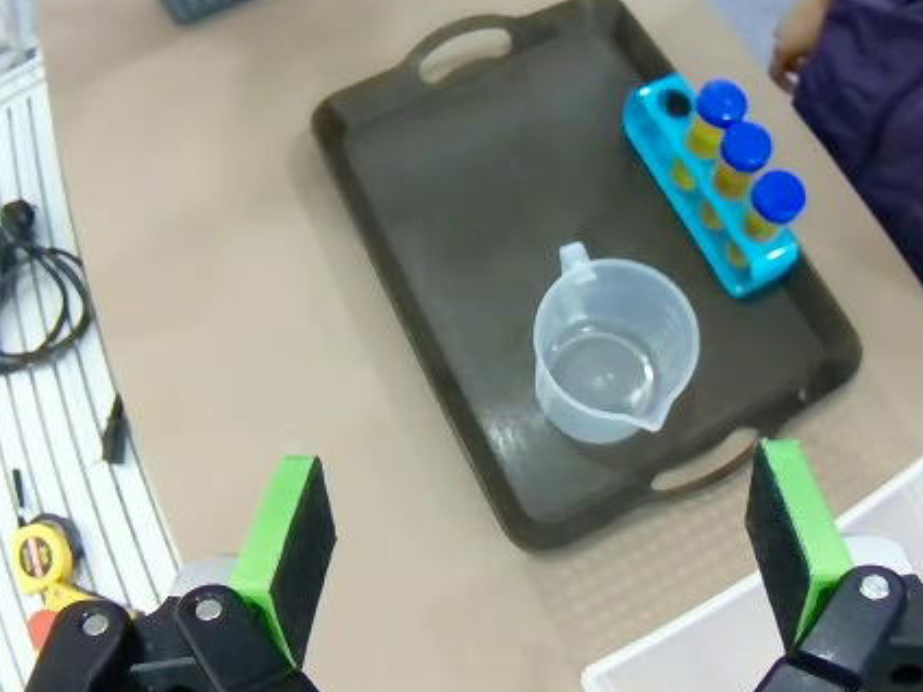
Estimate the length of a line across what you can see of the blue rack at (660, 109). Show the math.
Actual size ≈ 17.4 cm
Edges: (643, 87), (772, 281)
Apparent size = sqrt((772 - 643)^2 + (281 - 87)^2) = 233 px
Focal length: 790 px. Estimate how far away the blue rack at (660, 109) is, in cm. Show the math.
Distance = focal length * actual size / apparent size = 790 * 17.4 / 233 = 59.0 cm
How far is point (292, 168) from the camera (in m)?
0.622
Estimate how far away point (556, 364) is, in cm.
54.6
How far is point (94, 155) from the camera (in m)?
0.629
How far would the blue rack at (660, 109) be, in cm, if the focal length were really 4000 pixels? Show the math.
Distance = focal length * actual size / apparent size = 4000 * 17.4 / 233 = 298.7 cm
